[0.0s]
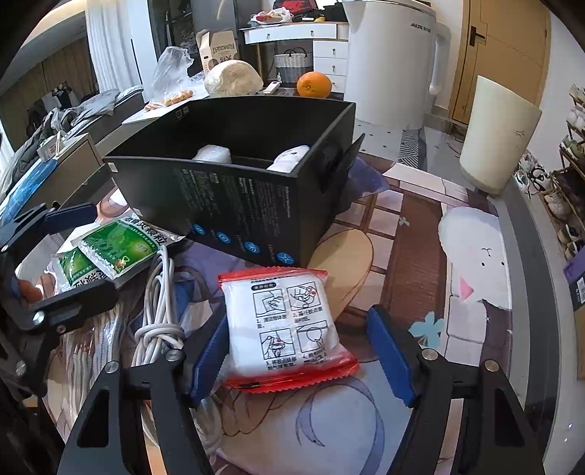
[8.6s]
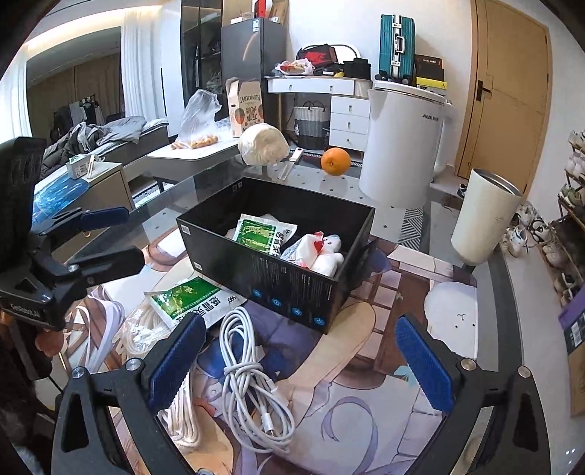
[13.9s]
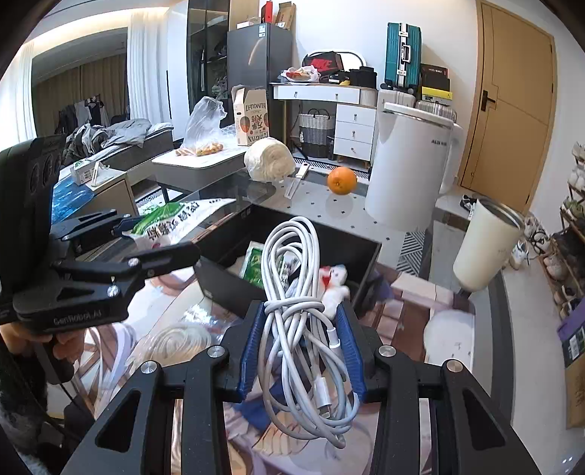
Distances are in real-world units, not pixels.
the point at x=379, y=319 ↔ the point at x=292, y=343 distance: 7in.
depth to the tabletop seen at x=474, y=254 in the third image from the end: 6in.
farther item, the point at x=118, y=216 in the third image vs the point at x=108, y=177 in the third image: The point at x=108, y=177 in the third image.
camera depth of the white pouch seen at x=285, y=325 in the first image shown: 4in.
